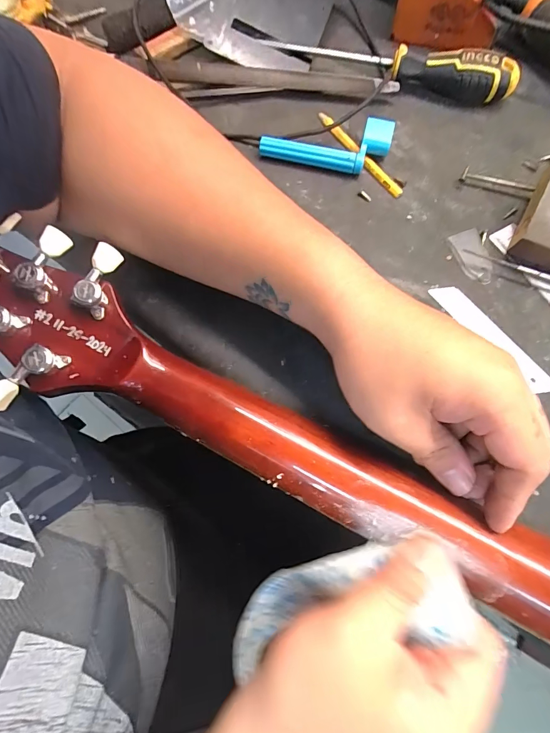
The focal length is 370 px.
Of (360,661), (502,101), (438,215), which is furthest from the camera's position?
(502,101)

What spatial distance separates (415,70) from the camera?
1.064ft

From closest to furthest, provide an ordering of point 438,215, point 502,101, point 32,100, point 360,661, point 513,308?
point 360,661, point 32,100, point 513,308, point 438,215, point 502,101

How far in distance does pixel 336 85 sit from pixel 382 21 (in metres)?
0.138

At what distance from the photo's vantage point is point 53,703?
0.206 meters

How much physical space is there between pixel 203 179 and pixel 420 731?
290mm

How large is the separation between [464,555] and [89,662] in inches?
9.32

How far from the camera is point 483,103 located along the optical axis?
32.9cm

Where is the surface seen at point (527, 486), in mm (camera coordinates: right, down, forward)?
(125, 59, 176)

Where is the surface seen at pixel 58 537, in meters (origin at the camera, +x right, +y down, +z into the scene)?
(-0.131, 0.104, 0.225)

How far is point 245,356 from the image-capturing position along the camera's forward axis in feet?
0.859

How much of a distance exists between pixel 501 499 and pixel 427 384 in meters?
0.076

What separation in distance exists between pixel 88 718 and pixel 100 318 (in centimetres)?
24.4

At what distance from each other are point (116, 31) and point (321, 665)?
53.2cm

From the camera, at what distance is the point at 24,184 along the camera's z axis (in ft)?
0.723

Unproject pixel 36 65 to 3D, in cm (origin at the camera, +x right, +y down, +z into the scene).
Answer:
(-13.6, -17.2, 21.8)

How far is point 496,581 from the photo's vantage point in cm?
18.9

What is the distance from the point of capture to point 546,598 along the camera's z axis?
0.188 metres

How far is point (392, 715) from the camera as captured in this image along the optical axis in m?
0.150

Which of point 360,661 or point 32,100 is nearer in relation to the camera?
point 360,661

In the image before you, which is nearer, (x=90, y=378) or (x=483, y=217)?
(x=90, y=378)

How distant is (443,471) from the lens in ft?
0.664
